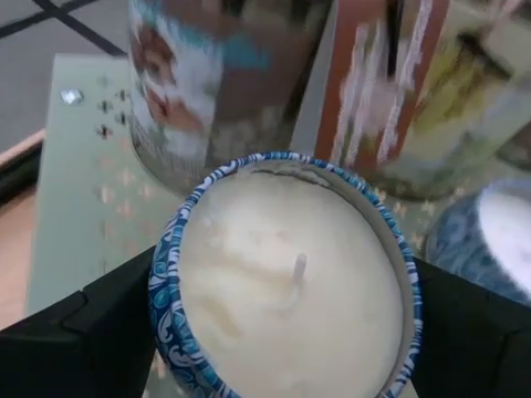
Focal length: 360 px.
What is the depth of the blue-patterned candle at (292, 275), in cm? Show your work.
Actual span ~ 6.2 cm
Edges: (151, 275), (416, 275)
Span in pixels = 416 - 151 = 265 px
Depth = focal length * actual span / span in pixels = 360 * 6.2 / 265 = 8.4 cm
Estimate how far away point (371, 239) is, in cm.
9.8
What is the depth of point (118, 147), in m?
0.158
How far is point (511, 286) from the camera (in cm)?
11.3
